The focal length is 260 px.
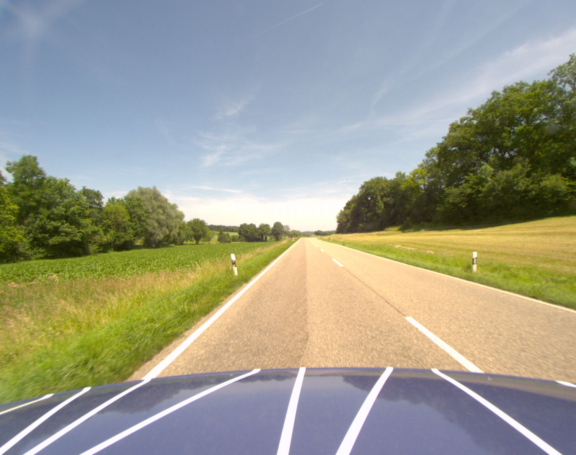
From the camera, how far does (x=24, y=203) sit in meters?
45.5

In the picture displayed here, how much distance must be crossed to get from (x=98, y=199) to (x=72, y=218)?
1572 centimetres

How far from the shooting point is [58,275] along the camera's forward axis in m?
22.2

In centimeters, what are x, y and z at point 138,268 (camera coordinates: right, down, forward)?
(-1380, 388, 2517)

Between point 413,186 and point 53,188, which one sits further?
point 413,186

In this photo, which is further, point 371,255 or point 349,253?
point 349,253

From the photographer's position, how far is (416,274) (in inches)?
405

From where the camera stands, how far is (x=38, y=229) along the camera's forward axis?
1887 inches

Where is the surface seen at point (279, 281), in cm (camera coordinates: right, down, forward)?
(-19, 199, 935)

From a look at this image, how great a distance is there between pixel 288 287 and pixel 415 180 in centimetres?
7543

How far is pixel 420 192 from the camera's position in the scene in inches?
2702

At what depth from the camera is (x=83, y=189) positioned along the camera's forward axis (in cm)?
6637

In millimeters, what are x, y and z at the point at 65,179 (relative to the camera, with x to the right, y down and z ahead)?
(-45270, -9779, 57152)

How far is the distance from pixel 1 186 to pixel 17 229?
6.48 metres

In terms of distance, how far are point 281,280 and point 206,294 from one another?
3.01m

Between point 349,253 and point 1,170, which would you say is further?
point 1,170

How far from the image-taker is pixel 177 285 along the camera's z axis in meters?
11.3

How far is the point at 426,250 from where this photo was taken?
18230mm

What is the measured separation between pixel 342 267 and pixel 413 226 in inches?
2023

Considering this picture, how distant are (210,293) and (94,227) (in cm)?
6486

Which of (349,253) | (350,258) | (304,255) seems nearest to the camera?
(350,258)

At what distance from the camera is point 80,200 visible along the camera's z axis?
188 feet

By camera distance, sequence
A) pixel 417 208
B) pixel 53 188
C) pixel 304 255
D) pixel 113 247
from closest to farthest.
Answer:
1. pixel 304 255
2. pixel 53 188
3. pixel 417 208
4. pixel 113 247
